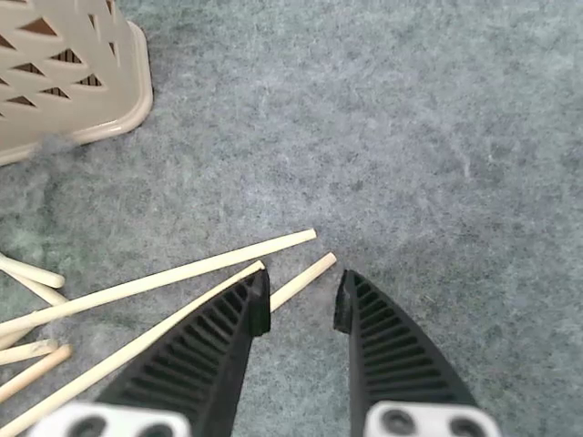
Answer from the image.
In this image, is the spot at 489,336 over 300 millimetres away from the camera?
A) No
B) Yes
A
In this image, is the spot at 77,191 over 400 millimetres away from the camera?
A) Yes
B) No
B
In this image, is the spot at 302,376 over 300 millimetres away from the camera?
A) Yes
B) No
B
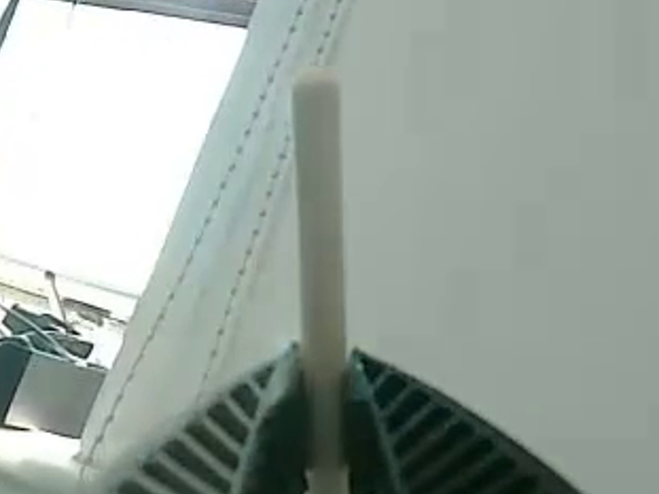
In this image, is the spot at 90,64 over 3000 millimetres away from the camera?
A) No
B) Yes
A
In this image, is the spot at 365,41 over 1000 millimetres away from the camera?
A) Yes
B) No
B
In this image, is the spot at 405,393 over 160 millimetres away from the camera?
A) No
B) Yes
A
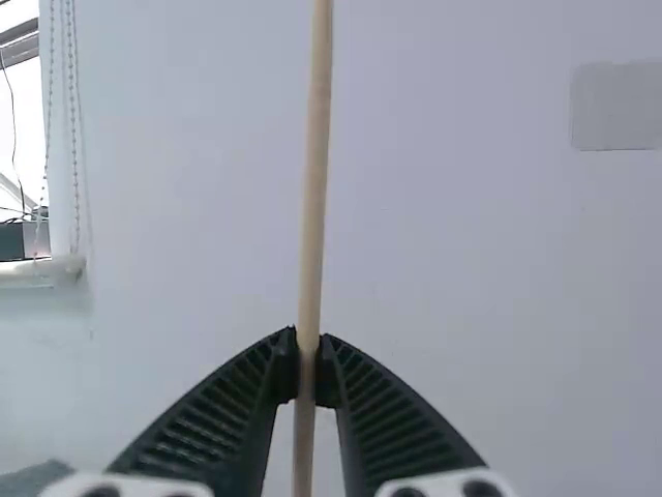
In this image, is the spot at 91,392 over 1200 millimetres away from the camera?
A) Yes
B) No
B
In this image, is the spot at 584,402 over 900 millimetres away from the camera?
A) Yes
B) No
B
In this image, is the spot at 276,82 over 260 millimetres away from the camera?
A) No
B) Yes
B
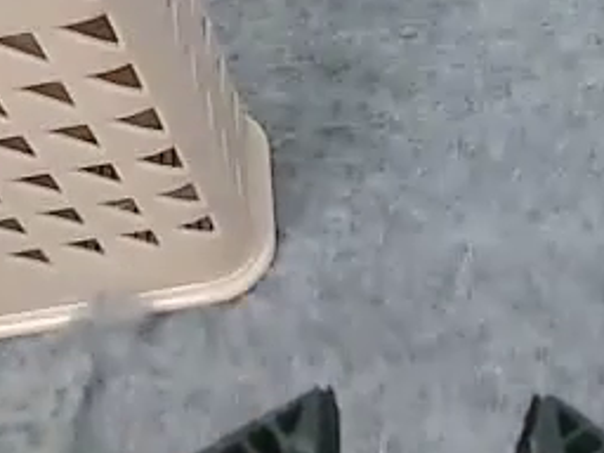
In this image, is the spot at 522,331 over 620 millimetres away from the camera?
A) Yes
B) No
B
In this image, is the spot at 524,133 over 200 millimetres away from the camera?
A) Yes
B) No
A
In this image, is the spot at 369,133 over 160 millimetres away from the camera?
A) No
B) Yes
B
